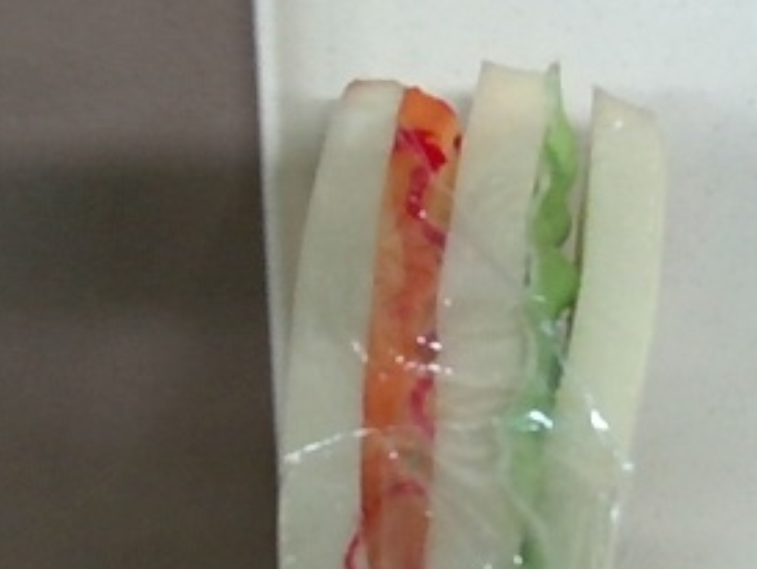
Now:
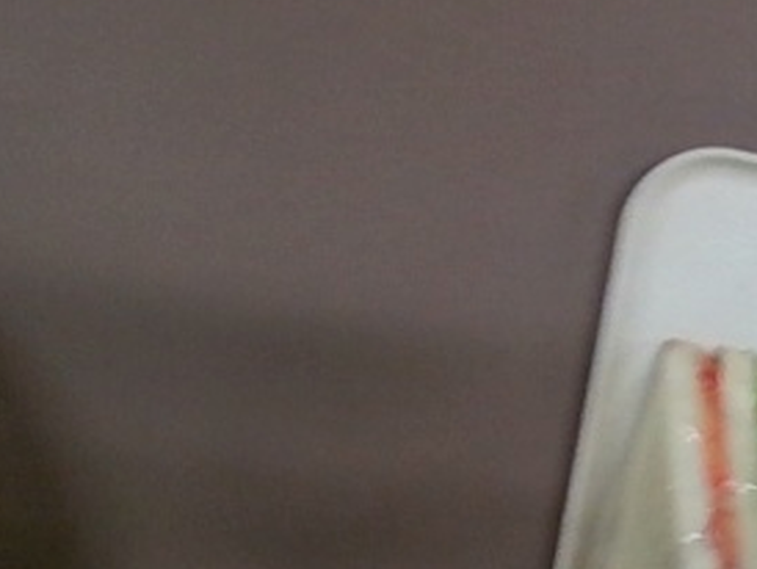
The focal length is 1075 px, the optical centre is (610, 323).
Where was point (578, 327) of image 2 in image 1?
[227, 96]
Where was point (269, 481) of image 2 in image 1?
out of view
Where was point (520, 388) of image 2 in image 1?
[143, 239]
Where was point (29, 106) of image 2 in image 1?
out of view
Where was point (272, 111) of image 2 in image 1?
out of view
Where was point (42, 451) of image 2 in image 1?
out of view
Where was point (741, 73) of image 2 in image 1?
out of view
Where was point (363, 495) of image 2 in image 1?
out of view
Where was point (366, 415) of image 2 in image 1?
out of view
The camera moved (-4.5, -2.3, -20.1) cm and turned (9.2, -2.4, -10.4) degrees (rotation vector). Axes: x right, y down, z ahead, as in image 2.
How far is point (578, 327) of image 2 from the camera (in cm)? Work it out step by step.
Same point in image 1: (227, 96)
Lens distortion: small
Without the rotation = (227, 96) rotated by (-9.2, 2.4, 10.4) degrees = (316, 214)
Shift in x = 316 - 578 = -262 px
Pixels from centre = 316 - 610 = -294 px
Depth = (focal length * move right - pixels from centre * move ahead) / shift = (1075 * (-4.5) - (-294) * (-20.1)) / (-262) = (-4837.5 - 5909.4) / (-262) = -10746.9 / (-262) = 41.0 cm
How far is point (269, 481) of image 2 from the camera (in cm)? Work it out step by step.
Same point in image 1: out of view, so can't triangulate
Depth by eye ~ 41.2 cm
